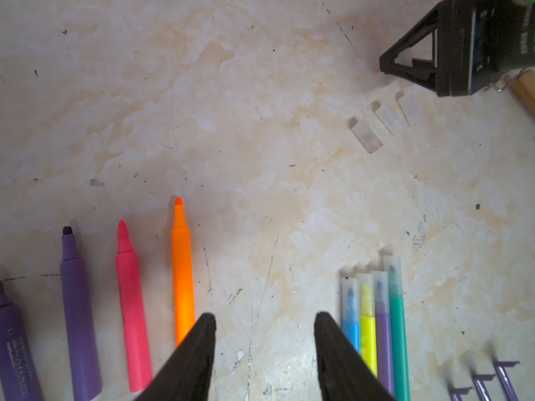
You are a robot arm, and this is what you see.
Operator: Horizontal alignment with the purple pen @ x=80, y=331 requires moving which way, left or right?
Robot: Left
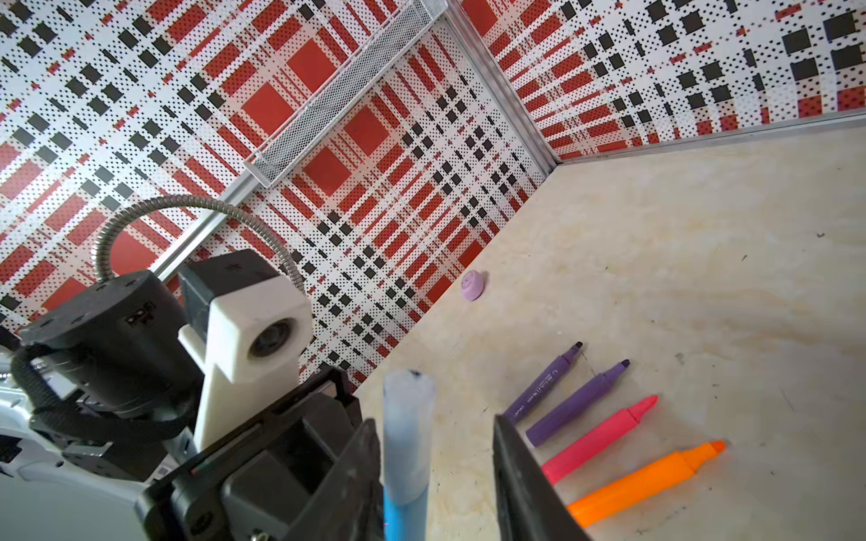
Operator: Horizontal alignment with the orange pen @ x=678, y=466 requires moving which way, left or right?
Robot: Right
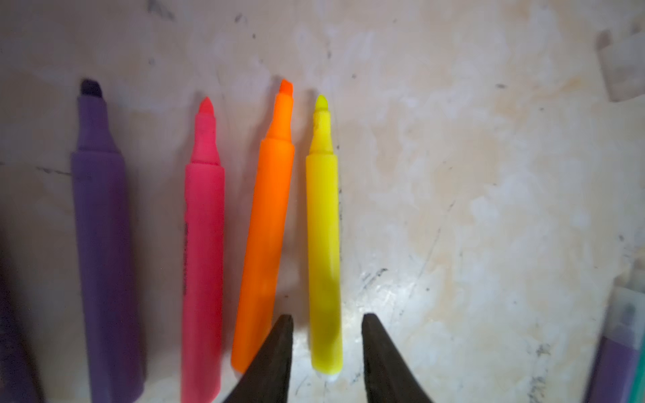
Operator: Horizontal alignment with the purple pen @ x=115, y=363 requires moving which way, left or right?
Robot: Left
